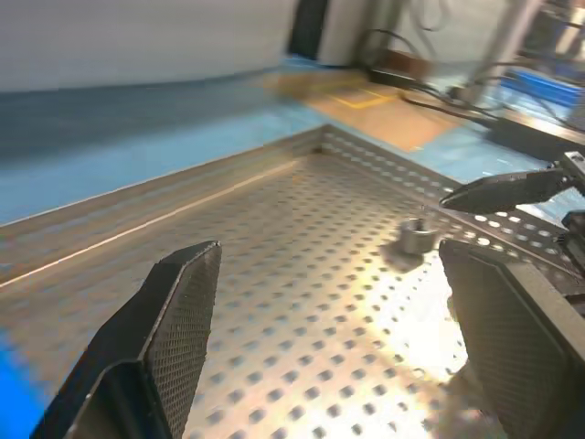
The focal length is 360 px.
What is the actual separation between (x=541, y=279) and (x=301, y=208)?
27.4 cm

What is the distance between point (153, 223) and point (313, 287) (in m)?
0.13

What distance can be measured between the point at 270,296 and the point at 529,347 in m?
0.19

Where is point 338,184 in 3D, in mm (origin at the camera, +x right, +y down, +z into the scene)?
(48, -43, 401)

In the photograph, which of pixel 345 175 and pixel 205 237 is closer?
pixel 205 237

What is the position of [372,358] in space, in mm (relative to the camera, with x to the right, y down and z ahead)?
(48, 86, 224)

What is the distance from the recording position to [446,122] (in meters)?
0.71

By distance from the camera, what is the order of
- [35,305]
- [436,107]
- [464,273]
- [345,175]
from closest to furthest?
[464,273] < [35,305] < [345,175] < [436,107]

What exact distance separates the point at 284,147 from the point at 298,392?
0.927ft

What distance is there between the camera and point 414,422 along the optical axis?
192 mm

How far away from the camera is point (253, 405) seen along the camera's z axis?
0.18 metres

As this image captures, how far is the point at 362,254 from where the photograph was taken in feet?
1.00

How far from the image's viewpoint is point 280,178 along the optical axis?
15.04 inches

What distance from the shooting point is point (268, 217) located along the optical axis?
12.52 inches

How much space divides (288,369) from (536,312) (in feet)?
0.53

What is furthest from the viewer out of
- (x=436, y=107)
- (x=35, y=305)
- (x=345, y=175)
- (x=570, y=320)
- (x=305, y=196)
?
(x=436, y=107)

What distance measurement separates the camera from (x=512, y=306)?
7.2 cm

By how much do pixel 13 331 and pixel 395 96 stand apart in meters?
0.80

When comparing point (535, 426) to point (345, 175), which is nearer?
point (535, 426)

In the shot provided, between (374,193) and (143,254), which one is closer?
(143,254)

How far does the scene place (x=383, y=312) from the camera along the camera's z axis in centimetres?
25.8

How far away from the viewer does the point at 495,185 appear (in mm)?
235

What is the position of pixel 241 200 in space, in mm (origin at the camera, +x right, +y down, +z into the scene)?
(-50, -20, 331)
